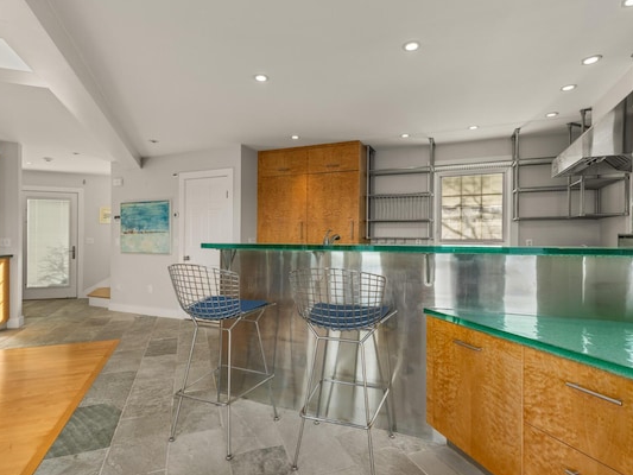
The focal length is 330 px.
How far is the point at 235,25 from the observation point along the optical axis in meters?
2.15

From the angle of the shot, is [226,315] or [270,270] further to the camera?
[270,270]

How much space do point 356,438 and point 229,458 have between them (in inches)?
29.9

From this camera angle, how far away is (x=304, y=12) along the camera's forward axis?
6.66 ft

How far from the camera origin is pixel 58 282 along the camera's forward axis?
21.6ft

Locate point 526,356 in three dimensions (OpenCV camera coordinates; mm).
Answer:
(838, 478, 1305)

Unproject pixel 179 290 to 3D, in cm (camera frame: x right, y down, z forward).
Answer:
(-88, 34, 208)

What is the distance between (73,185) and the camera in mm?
6713

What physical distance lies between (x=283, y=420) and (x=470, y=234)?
3.70 metres

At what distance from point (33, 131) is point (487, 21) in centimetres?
514

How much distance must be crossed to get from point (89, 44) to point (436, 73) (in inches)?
104

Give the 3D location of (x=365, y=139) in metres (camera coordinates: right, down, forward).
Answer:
(0.67, -1.36, 4.56)

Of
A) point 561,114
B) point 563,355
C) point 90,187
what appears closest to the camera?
point 563,355

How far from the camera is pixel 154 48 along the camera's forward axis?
238 cm

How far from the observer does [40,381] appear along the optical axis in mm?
2752

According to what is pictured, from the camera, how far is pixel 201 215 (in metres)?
5.04

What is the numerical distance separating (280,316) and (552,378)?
164cm

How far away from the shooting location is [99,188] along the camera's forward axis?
22.6ft

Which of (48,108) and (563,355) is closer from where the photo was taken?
(563,355)

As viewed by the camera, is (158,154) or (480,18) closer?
(480,18)

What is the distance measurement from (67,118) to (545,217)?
232 inches

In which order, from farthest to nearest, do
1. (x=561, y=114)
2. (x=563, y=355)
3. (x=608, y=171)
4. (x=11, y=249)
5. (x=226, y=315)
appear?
(x=11, y=249)
(x=561, y=114)
(x=608, y=171)
(x=226, y=315)
(x=563, y=355)

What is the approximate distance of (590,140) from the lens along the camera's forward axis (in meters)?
2.67
